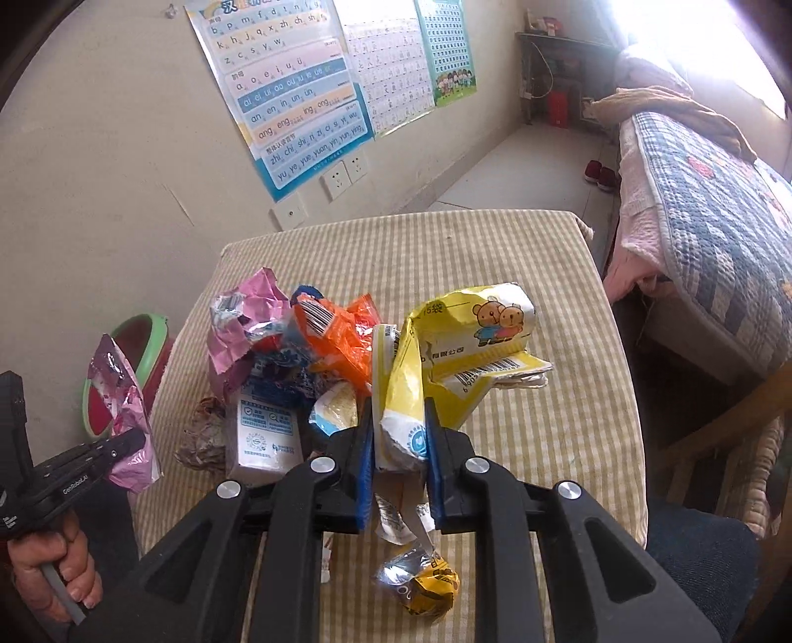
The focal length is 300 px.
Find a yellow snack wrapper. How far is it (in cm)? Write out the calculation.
Pixel: (463, 342)
Endpoints: (416, 308), (469, 414)
Apparent size = sqrt((469 - 416)^2 + (414 - 308)^2) = 119 px
True size: about 4.9 cm
Depth = focal length * true size / apparent size = 300 * 4.9 / 119 = 12.4 cm
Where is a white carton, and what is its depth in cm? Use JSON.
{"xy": [262, 449], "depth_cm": 17.6}
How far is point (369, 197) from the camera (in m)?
0.904
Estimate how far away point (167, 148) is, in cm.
38.0
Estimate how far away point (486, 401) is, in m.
0.230
